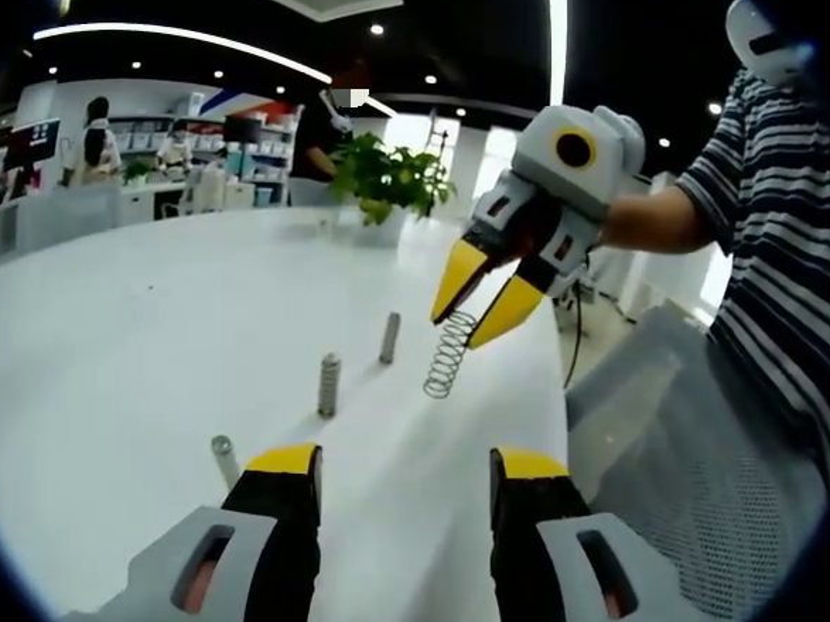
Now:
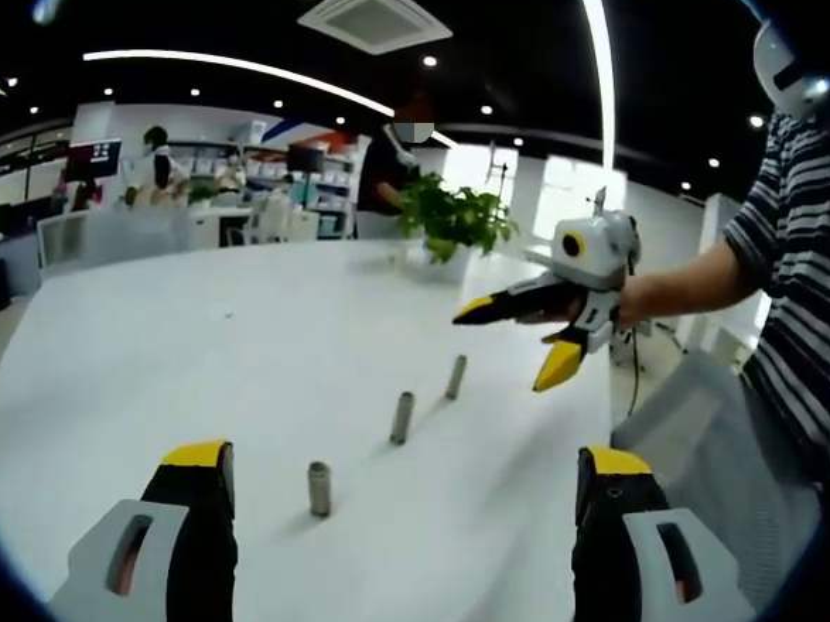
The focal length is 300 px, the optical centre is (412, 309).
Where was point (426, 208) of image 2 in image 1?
[360, 169]
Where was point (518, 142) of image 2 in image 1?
[460, 112]
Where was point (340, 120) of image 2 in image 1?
[279, 90]
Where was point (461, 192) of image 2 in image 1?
[397, 153]
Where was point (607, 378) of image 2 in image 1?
[556, 339]
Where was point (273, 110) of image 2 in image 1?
[213, 81]
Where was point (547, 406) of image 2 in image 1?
[491, 368]
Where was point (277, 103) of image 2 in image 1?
[218, 74]
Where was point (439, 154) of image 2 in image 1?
[378, 124]
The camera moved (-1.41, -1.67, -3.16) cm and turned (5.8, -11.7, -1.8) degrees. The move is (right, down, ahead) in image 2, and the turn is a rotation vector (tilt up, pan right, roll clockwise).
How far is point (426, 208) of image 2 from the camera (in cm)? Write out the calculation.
Match in image 1: (360, 169)
Lens distortion: too large to triangulate
Depth ≈ 85.5 cm
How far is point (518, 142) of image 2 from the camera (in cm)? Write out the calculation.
Match in image 1: (460, 112)
Lens distortion: too large to triangulate
Depth ≈ 443.7 cm
